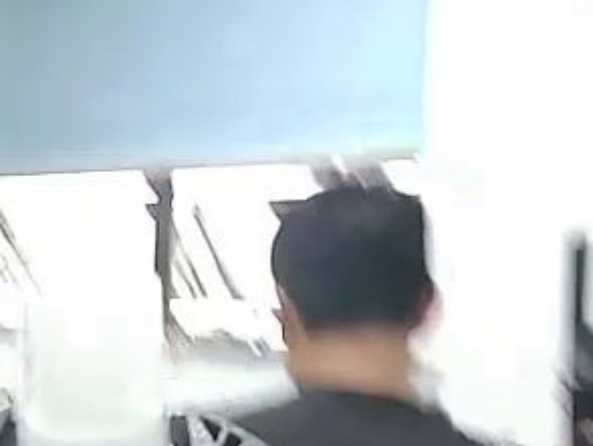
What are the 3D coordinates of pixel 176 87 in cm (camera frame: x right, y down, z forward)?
(-32.6, -37.0, 250.6)

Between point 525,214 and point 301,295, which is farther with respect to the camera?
point 525,214

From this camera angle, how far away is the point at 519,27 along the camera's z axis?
2.107 m

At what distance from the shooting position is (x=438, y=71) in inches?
85.64

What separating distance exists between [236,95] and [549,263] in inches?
34.86

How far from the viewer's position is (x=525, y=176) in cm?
207.0

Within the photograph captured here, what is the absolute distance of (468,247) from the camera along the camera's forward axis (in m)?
2.116

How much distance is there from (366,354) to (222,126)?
5.438 feet

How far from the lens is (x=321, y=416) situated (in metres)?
0.797

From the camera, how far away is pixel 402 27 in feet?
7.355

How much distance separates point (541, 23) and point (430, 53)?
0.783 feet

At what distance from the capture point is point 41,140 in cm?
270.6

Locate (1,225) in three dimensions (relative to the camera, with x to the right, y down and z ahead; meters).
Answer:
(-0.928, 0.003, 2.801)

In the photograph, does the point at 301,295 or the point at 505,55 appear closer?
the point at 301,295

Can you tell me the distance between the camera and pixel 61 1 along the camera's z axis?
2703 mm

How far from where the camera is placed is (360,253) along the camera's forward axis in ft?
2.740

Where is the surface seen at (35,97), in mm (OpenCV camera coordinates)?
(-788, -384, 2722)

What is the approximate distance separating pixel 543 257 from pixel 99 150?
1.250m

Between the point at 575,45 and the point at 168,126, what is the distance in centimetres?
103.1

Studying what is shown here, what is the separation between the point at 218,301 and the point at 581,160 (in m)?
0.943
